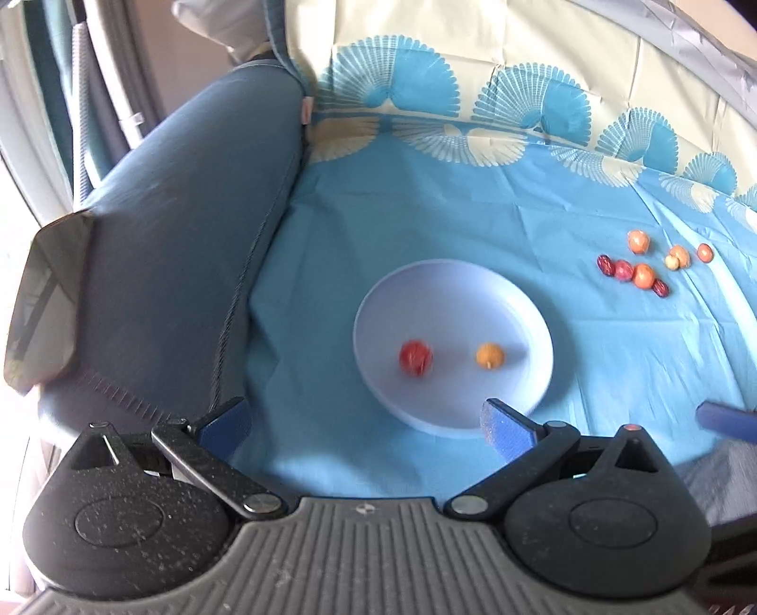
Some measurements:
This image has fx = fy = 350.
**Question:** Could you tell me the width of the red fruit at pixel [416, 357], in mm?
**Answer:** The true width of the red fruit at pixel [416, 357] is 30 millimeters.

**Question:** The blue cloth at pixel [634, 355] is how far from the plate at pixel [458, 306], in mm?
**Answer:** The blue cloth at pixel [634, 355] lies at a distance from the plate at pixel [458, 306] of about 229 millimeters.

